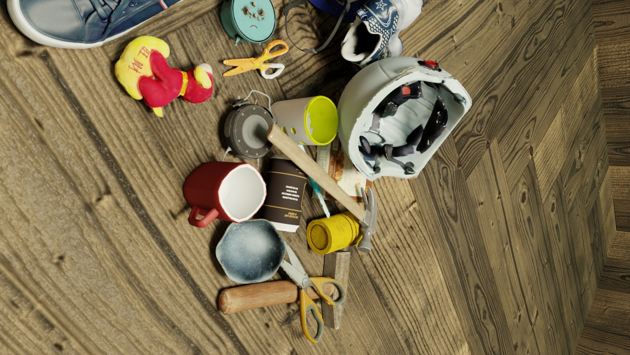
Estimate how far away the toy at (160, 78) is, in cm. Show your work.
Edge pixels: (121, 52), (208, 99)
Physical size across the line of sight ≈ 13.9 cm
Apparent size = sqrt((208 - 121)^2 + (99 - 52)^2) = 99 px
Focal length ≈ 450 px
Depth = focal length * physical size / apparent size = 450 * 13.9 / 99 = 63.2 cm
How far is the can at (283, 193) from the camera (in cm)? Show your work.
Edge pixels: (290, 160), (277, 229)
Physical size across the line of sight ≈ 12.4 cm
Apparent size = sqrt((290 - 277)^2 + (229 - 160)^2) = 70 px
Depth = focal length * physical size / apparent size = 450 * 12.4 / 70 = 79.7 cm
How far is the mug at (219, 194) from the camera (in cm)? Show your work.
Edge pixels: (182, 193), (266, 193)
Physical size across the line of sight ≈ 12.7 cm
Apparent size = 266 - 182 = 84 px
Depth = focal length * physical size / apparent size = 450 * 12.7 / 84 = 68.0 cm
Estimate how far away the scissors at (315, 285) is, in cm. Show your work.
Edge pixels: (283, 241), (317, 342)
Physical size across the line of sight ≈ 19.6 cm
Apparent size = sqrt((317 - 283)^2 + (342 - 241)^2) = 107 px
Depth = focal length * physical size / apparent size = 450 * 19.6 / 107 = 82.4 cm
